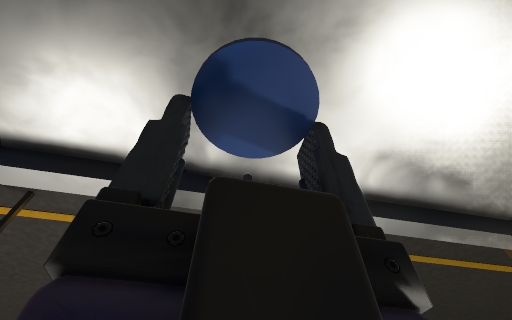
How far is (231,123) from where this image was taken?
0.149m

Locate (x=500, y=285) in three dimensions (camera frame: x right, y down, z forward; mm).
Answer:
(2172, 1115, 2314)

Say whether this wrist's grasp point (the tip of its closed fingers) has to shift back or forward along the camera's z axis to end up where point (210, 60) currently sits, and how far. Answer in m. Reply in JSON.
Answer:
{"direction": "back", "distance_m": 0.030}

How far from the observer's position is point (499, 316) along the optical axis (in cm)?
274.4

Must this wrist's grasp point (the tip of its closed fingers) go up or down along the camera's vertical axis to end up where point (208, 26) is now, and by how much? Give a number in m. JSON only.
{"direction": "up", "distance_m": 0.095}

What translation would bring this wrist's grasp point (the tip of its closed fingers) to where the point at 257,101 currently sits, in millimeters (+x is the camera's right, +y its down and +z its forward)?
(5, -13, -17)

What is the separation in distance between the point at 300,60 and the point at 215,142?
0.067m

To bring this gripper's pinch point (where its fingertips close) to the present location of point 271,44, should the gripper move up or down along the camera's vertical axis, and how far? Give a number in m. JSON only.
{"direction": "up", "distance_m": 0.035}

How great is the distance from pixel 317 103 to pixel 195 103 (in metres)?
0.066

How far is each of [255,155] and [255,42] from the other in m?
0.067

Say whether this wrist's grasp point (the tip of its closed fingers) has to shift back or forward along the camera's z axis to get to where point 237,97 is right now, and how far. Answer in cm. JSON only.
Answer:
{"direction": "back", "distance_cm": 1.8}

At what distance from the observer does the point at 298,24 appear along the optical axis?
0.221m

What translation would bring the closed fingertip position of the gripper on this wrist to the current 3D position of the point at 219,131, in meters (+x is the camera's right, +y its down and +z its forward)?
(-0.017, 0.002, -0.005)

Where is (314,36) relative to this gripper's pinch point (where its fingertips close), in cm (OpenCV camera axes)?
(5.5, -8.9, 7.0)

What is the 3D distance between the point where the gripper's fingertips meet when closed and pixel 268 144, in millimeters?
15

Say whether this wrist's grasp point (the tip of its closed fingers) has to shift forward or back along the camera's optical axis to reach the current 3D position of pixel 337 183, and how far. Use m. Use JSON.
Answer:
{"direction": "back", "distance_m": 0.043}

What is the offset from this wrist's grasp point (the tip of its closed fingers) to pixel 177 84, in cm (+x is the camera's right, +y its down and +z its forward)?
(-7.2, -5.4, 9.6)

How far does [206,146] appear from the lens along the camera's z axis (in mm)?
299

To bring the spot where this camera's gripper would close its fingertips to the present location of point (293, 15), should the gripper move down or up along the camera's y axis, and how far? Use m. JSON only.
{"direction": "up", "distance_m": 0.101}

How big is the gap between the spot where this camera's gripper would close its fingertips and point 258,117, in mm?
13
